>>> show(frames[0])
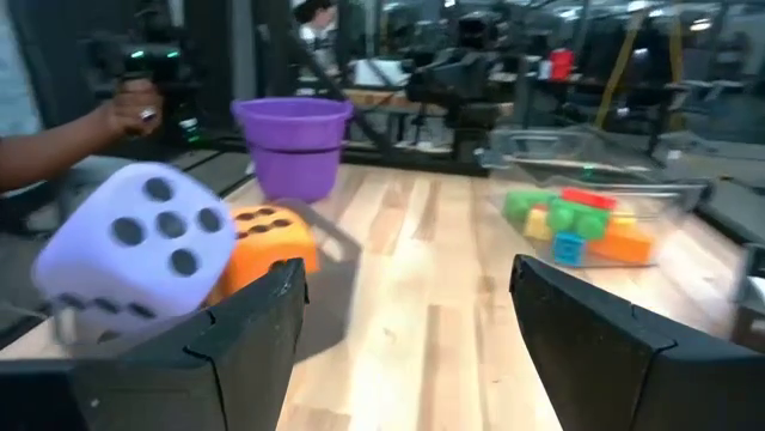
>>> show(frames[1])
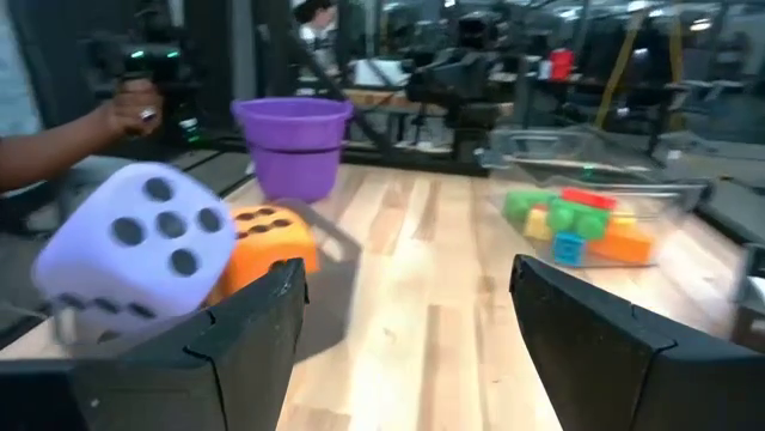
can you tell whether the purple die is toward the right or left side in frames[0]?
Left
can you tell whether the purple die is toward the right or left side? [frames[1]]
Left
